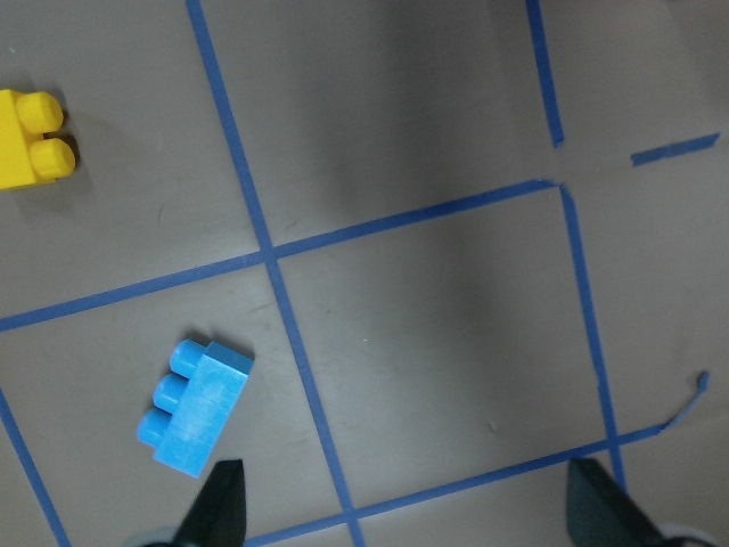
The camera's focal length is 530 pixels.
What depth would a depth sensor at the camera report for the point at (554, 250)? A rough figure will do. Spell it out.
Forty-one centimetres.
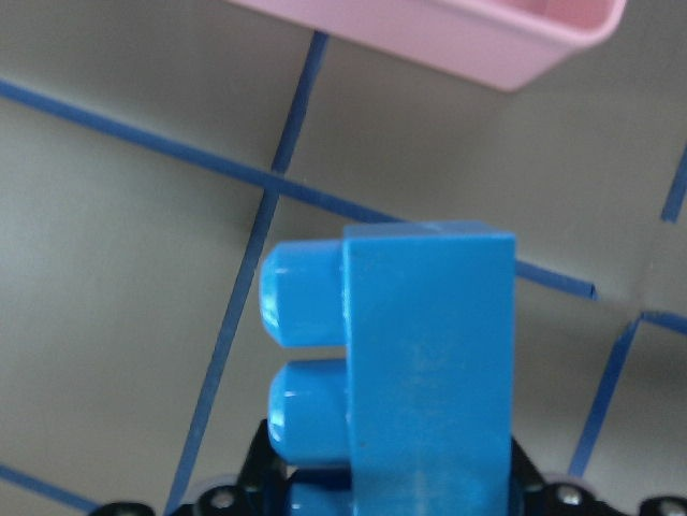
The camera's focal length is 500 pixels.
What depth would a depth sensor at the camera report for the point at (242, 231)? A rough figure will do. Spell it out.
Thirty-two centimetres.
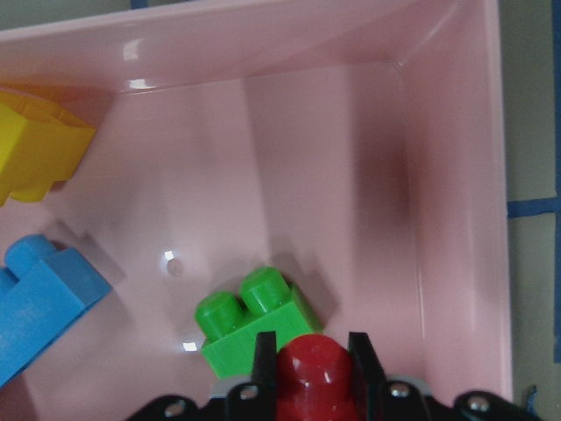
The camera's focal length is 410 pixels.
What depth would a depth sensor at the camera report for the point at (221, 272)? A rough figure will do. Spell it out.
Twenty-six centimetres.
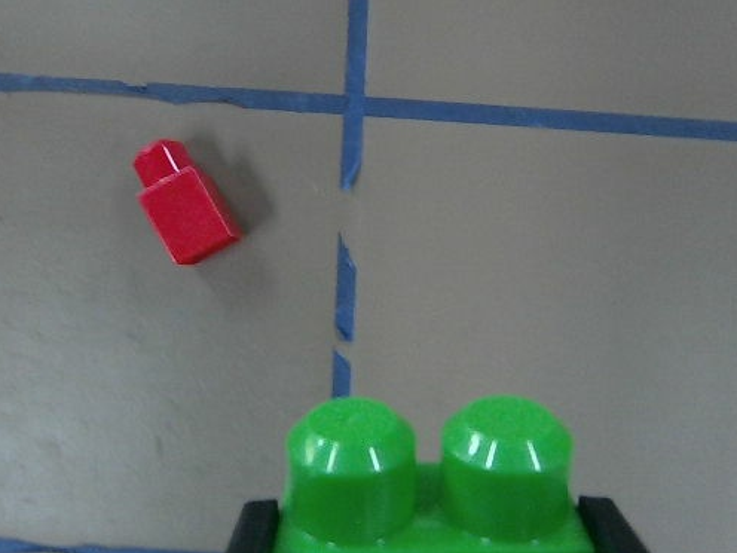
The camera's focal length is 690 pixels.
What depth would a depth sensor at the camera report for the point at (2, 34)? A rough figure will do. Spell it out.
Thirty-five centimetres.
